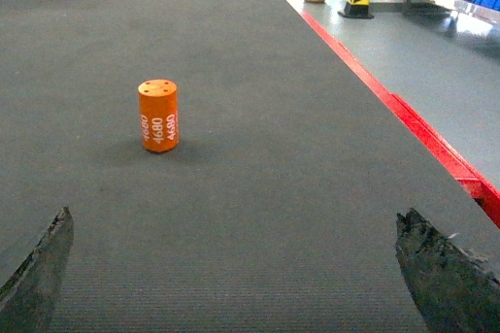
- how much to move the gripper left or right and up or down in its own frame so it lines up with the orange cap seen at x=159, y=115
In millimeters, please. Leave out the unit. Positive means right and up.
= [-53, -151]
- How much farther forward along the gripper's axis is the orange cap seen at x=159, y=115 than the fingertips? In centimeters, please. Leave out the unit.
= 30.4
